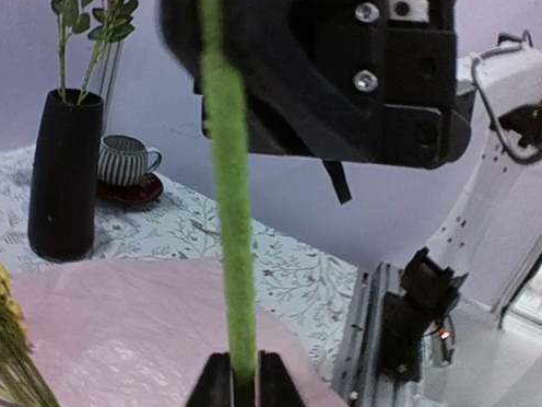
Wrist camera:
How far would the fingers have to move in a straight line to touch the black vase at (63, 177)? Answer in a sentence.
I estimate 380 millimeters.
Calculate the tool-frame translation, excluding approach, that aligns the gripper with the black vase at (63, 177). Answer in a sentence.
You'd move 214 millimeters to the left and 87 millimeters down.
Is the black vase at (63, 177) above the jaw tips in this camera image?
Yes.
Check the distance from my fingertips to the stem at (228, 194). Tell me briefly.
Close to 54 millimeters.
